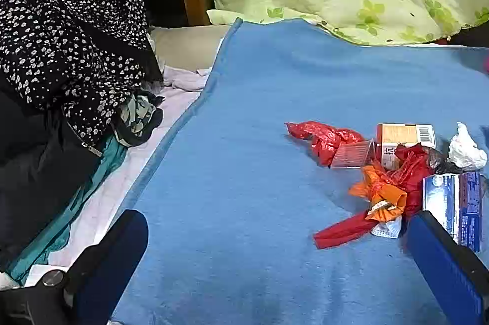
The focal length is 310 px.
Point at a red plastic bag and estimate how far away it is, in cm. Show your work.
Location: (326, 137)
Opposite edges: (318, 159), (326, 125)
Apparent size = √((326 - 318)² + (159 - 125)²) = 35 px
Real size ≈ 5.0 cm
Depth = focal length · real size / apparent size = 310 · 5.0 / 35 = 44.3 cm
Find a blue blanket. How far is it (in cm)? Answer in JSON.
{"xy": [232, 276], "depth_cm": 30.2}
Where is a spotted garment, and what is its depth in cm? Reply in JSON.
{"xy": [72, 45], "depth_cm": 51.1}
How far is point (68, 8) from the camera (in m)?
0.612
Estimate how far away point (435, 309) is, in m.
0.228
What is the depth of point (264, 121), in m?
0.559
